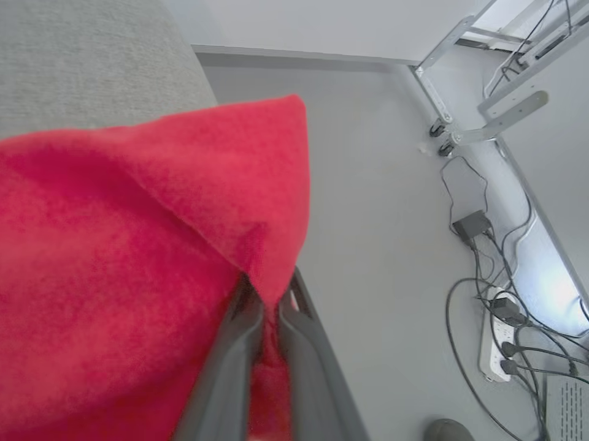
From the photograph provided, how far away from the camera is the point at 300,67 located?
25.42 inches

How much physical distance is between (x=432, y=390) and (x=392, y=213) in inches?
12.38

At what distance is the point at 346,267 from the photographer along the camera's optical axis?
526mm

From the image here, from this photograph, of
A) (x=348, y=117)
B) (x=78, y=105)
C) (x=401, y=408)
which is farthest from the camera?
(x=348, y=117)

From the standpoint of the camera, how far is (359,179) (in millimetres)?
606

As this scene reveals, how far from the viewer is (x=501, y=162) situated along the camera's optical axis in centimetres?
84.3

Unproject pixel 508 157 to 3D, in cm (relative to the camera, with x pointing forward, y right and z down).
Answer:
(75.0, 50.4, -14.9)

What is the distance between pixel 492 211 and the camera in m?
0.75

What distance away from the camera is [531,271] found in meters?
0.75

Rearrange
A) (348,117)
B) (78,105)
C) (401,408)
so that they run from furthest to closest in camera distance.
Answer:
1. (348,117)
2. (401,408)
3. (78,105)

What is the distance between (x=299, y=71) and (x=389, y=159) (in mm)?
269

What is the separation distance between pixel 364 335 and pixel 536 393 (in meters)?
0.42

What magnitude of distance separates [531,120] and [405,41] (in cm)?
32.9

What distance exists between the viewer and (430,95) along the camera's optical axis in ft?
2.39

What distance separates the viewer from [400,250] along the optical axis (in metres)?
0.59

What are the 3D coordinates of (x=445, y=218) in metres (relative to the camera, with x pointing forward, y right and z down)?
(0.672, 0.320, -0.003)

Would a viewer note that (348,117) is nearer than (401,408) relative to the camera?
No

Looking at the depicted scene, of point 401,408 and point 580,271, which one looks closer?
point 401,408

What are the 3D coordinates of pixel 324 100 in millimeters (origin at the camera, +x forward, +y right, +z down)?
(643, 64, -253)

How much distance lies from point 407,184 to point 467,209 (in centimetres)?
17.0

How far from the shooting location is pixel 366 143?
0.65m

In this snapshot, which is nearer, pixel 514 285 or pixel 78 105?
pixel 78 105

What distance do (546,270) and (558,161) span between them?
0.27m
